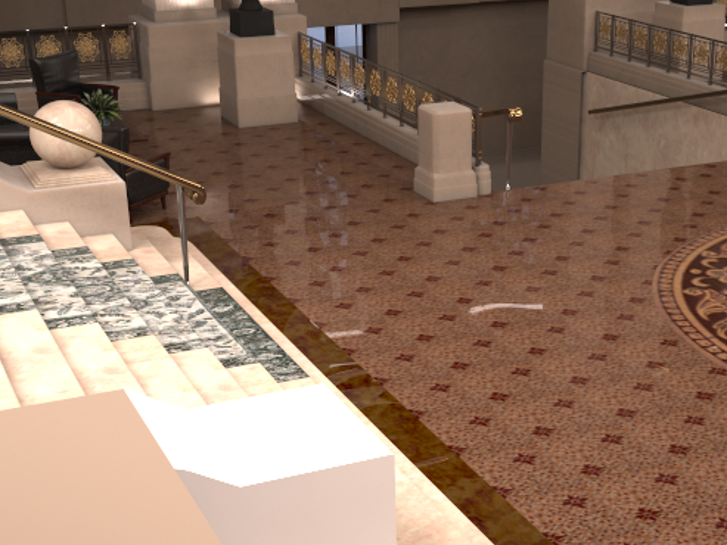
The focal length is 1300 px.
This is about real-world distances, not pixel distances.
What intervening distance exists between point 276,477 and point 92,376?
1683 millimetres

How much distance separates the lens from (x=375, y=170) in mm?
13086

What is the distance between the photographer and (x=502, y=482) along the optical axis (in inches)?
268

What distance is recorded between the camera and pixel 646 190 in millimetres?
12190

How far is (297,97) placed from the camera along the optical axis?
1641 cm

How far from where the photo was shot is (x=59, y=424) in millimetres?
5375

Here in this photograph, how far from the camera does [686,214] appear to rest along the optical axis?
11.4m

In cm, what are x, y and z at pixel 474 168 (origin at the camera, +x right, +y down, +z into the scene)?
(103, -95, 1213)

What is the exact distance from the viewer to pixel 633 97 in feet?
55.7

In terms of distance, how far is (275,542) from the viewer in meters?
5.27

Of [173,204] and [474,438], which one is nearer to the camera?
[474,438]

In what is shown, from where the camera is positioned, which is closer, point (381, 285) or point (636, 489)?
point (636, 489)

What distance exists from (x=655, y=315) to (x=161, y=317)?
3.45 meters

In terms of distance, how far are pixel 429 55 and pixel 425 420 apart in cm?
1826

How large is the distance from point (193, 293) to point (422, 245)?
2520mm

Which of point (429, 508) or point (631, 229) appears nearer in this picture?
point (429, 508)

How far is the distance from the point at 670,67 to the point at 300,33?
181 inches

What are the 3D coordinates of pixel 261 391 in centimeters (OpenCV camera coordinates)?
(-57, 67, 729)

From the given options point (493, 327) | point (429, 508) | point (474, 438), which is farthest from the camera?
point (493, 327)

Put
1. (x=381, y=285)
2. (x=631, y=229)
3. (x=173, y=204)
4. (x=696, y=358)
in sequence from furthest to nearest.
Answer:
1. (x=173, y=204)
2. (x=631, y=229)
3. (x=381, y=285)
4. (x=696, y=358)

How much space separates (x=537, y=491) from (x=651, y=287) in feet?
11.0

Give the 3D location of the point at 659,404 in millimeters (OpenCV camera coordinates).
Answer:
(1779, 788, 7671)

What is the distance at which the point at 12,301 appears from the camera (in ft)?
23.7
